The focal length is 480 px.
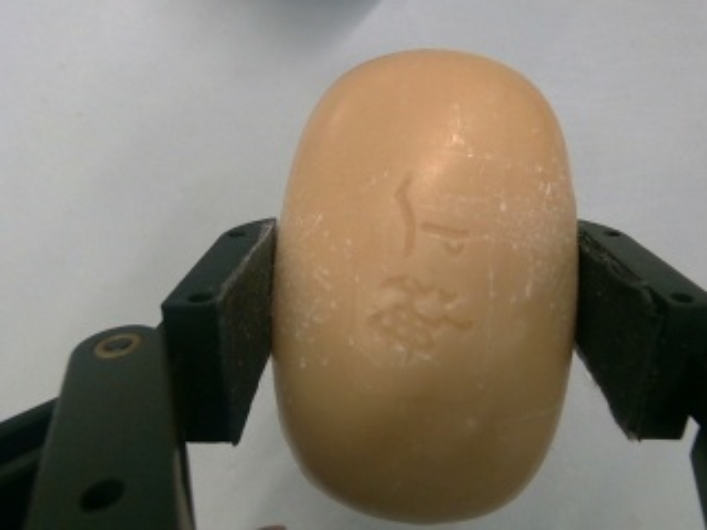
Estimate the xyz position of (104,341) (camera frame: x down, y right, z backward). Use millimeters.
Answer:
(12, -38, -77)

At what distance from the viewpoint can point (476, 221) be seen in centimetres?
7.9

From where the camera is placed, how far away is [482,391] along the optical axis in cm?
7.9

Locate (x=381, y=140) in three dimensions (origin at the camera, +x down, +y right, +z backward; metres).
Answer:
(-0.022, 0.005, -0.086)

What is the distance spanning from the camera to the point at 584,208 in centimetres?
16.9

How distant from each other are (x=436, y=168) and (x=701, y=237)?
5.45 inches

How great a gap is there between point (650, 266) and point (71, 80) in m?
0.211

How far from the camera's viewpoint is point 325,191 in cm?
8.8

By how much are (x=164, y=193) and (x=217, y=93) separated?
0.043 metres

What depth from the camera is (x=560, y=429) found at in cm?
16.0

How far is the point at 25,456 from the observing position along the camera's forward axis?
0.231ft

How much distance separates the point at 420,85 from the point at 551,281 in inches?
1.72

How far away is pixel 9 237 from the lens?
187mm

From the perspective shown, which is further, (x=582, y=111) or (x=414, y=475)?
(x=582, y=111)

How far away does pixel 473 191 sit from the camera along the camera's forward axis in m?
0.081

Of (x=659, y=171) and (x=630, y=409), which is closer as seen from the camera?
(x=630, y=409)

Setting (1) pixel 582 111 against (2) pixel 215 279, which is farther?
(1) pixel 582 111
